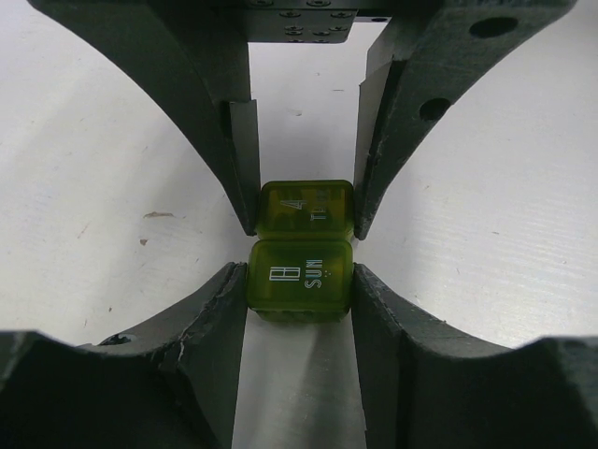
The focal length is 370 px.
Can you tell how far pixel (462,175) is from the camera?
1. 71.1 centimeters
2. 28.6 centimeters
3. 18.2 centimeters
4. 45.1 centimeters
3
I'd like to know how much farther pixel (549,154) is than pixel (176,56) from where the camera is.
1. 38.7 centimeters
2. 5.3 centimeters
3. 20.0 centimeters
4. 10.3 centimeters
4
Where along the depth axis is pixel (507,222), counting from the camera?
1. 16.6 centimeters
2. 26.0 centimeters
1
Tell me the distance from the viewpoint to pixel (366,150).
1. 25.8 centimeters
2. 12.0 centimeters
2
